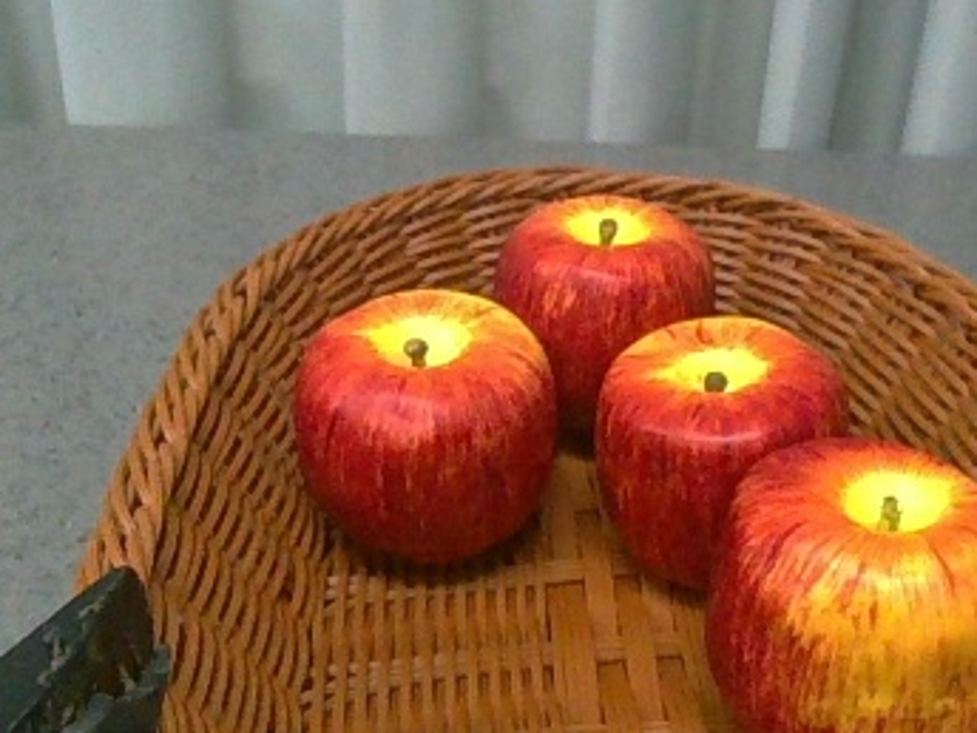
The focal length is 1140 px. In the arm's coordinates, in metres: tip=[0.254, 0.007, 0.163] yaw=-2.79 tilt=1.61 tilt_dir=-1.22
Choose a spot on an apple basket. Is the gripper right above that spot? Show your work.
Apple basket: pixel (222, 384)
Going straight down, the gripper lands: below the picture
Error right in the picture ≈ -0.081 m
Error up in the picture ≈ 0.182 m
Picture right, in the arm's axes = (cos(yaw), sin(yaw)) = (cos(-2.79), sin(-2.79)) = (-0.939, -0.344)
Picture up, in the arm's axes = (-sin(yaw), cos(yaw)) = (0.344, -0.939)
Move = error right × picture right + error up × picture up = -0.081 × (-0.939, -0.344) + 0.182 × (0.344, -0.939) = (0.139, -0.143) m
Goal = tip + move = (0.254, 0.007) + (0.139, -0.143) = (0.393, -0.136) m
Distance to move = √(0.139² + (-0.143)²) = 0.199 m
Lined up (within 0.02 m)? 0.199 ≥ 0.02, so no
